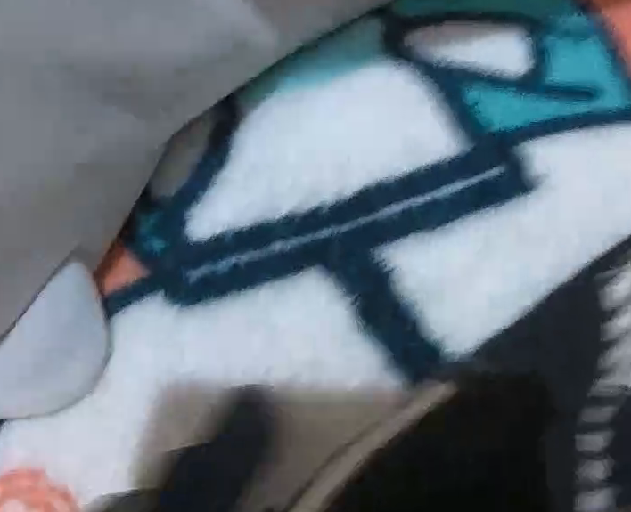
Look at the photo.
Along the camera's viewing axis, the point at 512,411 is ten centimetres out.
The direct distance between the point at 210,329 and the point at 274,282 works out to two centimetres.
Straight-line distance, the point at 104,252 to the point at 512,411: ten centimetres.
